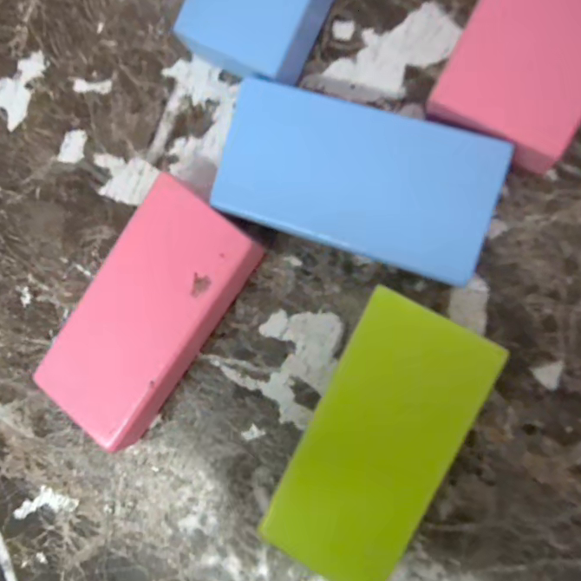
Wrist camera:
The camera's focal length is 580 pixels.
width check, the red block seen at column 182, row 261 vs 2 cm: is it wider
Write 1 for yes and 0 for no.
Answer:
1
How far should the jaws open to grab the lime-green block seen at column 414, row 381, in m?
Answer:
0.030
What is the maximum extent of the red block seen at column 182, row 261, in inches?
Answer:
2.3
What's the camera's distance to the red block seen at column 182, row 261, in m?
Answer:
0.138
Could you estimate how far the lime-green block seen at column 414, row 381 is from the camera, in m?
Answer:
0.125
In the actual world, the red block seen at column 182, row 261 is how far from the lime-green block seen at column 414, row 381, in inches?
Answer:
2.3
